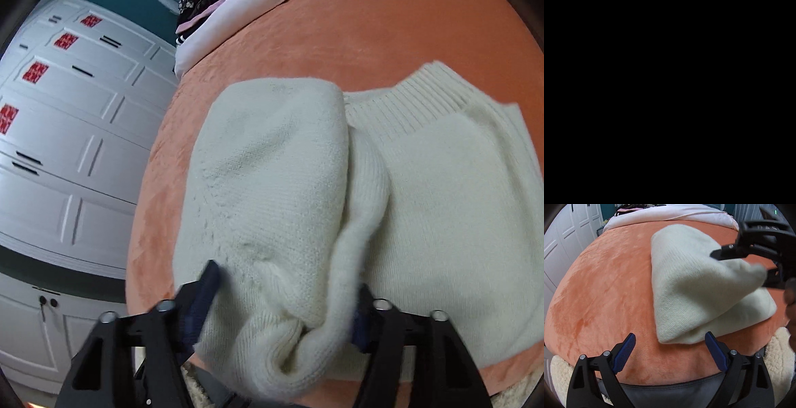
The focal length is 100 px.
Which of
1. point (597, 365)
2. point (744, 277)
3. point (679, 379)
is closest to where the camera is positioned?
point (597, 365)

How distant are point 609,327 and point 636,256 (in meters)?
0.230

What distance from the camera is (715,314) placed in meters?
0.119

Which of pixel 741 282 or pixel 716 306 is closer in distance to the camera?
pixel 741 282

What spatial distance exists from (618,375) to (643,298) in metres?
0.157

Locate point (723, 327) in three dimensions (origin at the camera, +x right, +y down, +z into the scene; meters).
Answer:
(0.086, 0.035, 0.136)

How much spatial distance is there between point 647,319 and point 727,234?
0.920m

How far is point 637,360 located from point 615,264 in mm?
275

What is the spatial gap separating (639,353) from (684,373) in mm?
78

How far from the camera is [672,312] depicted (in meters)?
0.114

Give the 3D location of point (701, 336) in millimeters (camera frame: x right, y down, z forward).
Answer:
(47, 45, 134)

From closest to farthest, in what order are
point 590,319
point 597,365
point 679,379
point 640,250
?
point 597,365, point 679,379, point 590,319, point 640,250

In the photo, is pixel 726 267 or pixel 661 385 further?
pixel 661 385

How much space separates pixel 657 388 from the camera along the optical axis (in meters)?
0.129

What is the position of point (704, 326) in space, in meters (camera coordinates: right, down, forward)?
(0.051, 0.029, 0.134)

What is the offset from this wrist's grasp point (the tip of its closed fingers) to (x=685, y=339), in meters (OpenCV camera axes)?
(0.022, 0.012, -0.001)

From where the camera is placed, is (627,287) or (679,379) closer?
(679,379)

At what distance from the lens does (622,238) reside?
38.6 cm

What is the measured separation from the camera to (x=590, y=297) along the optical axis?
0.183m

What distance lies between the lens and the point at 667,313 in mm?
115

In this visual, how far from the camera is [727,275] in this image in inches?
3.66

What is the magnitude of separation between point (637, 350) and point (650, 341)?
1.05 inches

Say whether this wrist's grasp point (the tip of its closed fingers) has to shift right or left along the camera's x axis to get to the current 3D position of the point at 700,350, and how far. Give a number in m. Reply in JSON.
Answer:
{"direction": "right", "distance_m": 0.051}

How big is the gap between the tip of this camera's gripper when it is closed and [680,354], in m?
0.045

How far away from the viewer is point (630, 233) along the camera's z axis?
42.9cm

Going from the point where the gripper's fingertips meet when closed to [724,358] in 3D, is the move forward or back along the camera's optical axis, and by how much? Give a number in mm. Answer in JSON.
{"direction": "back", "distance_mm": 68}

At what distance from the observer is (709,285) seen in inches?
4.04
